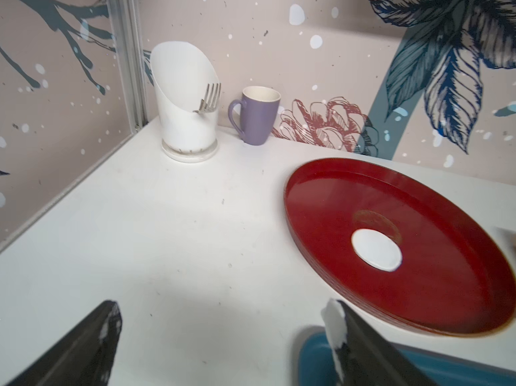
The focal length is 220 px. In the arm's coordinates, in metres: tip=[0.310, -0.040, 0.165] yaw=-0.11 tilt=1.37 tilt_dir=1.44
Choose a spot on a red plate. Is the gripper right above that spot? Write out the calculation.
Red plate: pixel (450, 292)
Spot straight below the gripper: below the image
Gap right in the image: about 0.300 m
Gap up in the image: about 0.096 m
Image right, in the arm's axes = (cos(yaw), sin(yaw)) = (cos(-0.11), sin(-0.11)) = (0.994, -0.110)
Image up, in the arm's axes = (-sin(yaw), cos(yaw)) = (0.110, 0.994)
Move = gap right * image right + gap up * image up = 0.300 * (0.994, -0.110) + 0.096 * (0.110, 0.994) = (0.309, 0.062) m
Target = tip + move = (0.310, -0.040) + (0.309, 0.062) = (0.619, 0.022) m
Distance to move = sqrt(0.309^2 + 0.062^2) = 0.315 m
Lined up (within 0.02 m)? 0.315 >= 0.02, so no
